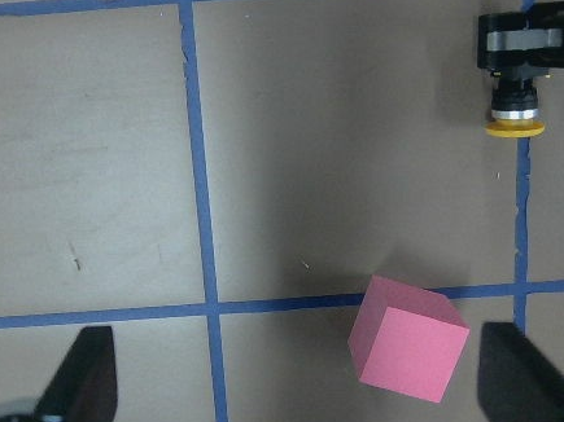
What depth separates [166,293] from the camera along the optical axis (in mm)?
469

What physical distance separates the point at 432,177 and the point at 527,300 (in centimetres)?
12.4

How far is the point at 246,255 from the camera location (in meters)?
0.46

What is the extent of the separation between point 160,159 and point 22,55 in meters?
0.12

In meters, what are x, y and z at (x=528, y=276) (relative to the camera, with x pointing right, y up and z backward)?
(0.187, -0.050, -0.473)

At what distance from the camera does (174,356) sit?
1.582 feet

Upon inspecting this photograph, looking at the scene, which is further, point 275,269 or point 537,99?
point 275,269

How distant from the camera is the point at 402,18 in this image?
42.4cm

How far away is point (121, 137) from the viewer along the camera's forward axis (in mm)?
439

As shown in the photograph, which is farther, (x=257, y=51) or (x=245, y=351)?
(x=245, y=351)

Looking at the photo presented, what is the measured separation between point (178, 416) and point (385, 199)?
242 mm

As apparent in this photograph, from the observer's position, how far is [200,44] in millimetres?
424

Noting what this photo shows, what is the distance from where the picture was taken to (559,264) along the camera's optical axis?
47.2cm

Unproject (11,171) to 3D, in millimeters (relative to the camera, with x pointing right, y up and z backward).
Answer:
(-202, 29, -442)

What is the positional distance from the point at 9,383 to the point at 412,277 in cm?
33.2

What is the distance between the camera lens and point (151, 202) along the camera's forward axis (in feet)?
1.48

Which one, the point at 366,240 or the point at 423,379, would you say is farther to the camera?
the point at 366,240

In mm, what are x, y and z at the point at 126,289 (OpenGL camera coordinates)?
(-121, -61, -468)

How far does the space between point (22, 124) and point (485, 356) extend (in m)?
0.39

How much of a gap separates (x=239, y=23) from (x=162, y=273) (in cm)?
19.5

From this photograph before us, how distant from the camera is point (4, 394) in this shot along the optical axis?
1.597ft
